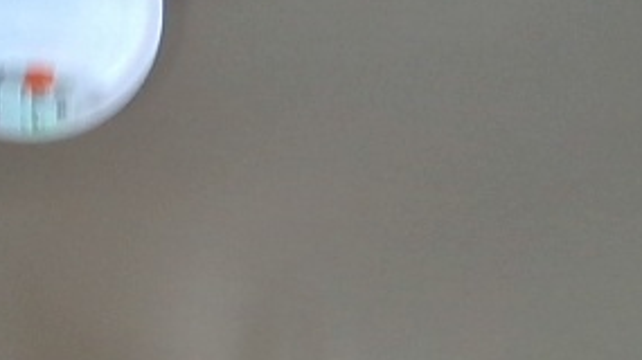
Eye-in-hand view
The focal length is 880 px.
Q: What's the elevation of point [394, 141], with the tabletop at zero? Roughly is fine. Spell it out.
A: zero centimetres
